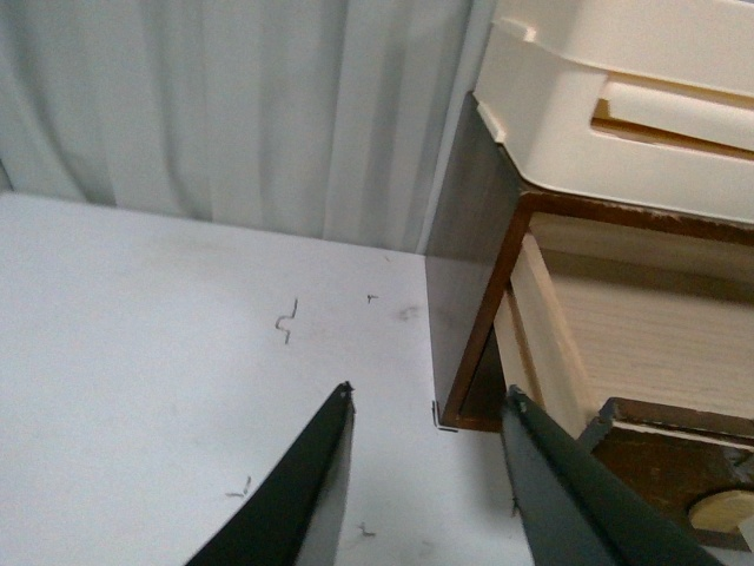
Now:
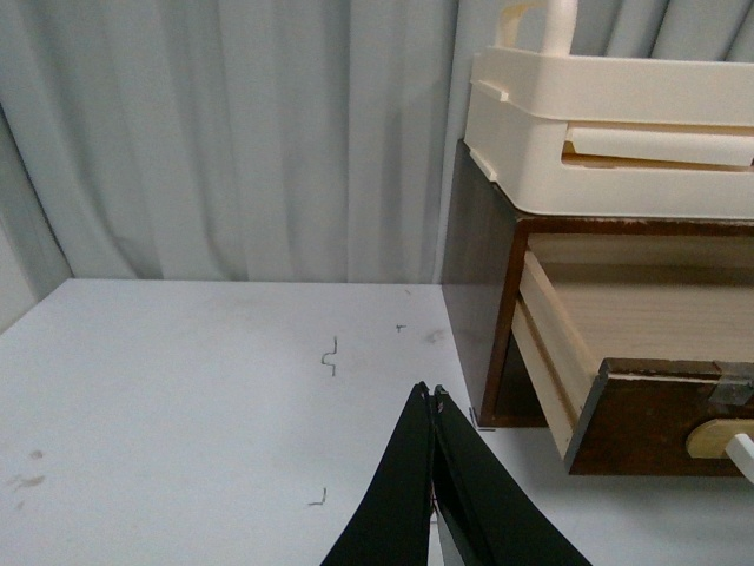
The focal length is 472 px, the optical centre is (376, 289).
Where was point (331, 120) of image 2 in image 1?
[323, 47]
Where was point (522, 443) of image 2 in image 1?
[484, 452]
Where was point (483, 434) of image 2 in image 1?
[443, 434]
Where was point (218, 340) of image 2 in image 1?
[164, 284]
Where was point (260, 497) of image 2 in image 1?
[173, 477]
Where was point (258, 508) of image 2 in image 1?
[167, 491]
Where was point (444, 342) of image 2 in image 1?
[417, 321]
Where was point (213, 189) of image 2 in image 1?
[179, 110]
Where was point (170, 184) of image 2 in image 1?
[128, 97]
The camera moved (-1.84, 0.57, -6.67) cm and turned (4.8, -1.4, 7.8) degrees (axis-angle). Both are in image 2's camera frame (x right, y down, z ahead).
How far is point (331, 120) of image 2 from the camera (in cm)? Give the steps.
Match in image 1: (323, 47)
Lens distortion: small
With the camera's turn undone = (323, 47) rotated by (-4.8, 1.4, -7.8) degrees = (308, 104)
Disparity in x = 308 − 331 = -23 px
Pixels from centre = 308 − 376 = -68 px
Depth = (focal length × move right − pixels from centre × move ahead) ÷ disparity = (472 × (-1.84) − (-68) × (-6.67)) ÷ (-23) = (-868.48 − 453.56) ÷ (-23) = -1322.04 ÷ (-23) = 57.5 cm
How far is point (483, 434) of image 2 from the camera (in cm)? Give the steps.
Match in image 1: (443, 434)
Lens distortion: small
With the camera's turn undone = (443, 434) rotated by (-4.8, 1.4, -7.8) degrees = (479, 467)
Disparity in y = 467 − 434 = 33 px
Pixels from centre = 467 − 289 = 178 px
Depth = (focal length × move down − pixels from centre × move ahead) ÷ disparity = (472 × 0.57 − 178 × (-6.67)) ÷ 33 = (269.04 − (-1187.26)) ÷ 33 = 1456.3 ÷ 33 = 44.1 cm
